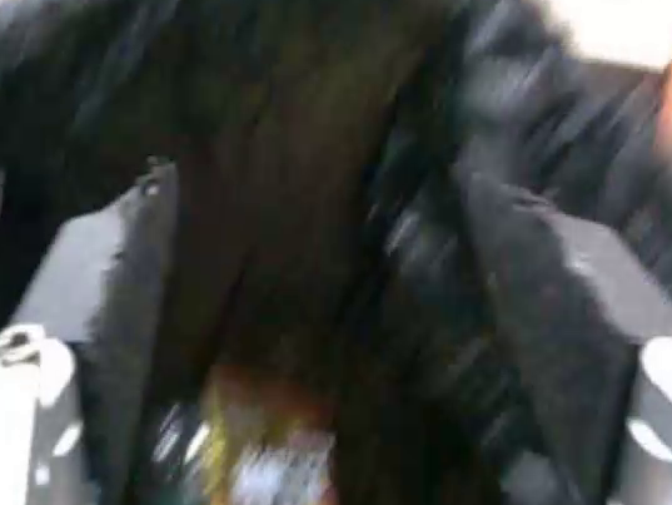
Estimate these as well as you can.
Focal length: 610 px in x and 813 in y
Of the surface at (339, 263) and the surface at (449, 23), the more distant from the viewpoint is the surface at (339, 263).
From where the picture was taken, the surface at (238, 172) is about 9.7 inches away.
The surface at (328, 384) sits 11.7 inches from the camera.
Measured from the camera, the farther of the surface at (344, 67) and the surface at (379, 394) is the surface at (379, 394).
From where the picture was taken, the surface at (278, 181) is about 10.0 inches away.
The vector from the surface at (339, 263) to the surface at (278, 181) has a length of 1.7 inches.
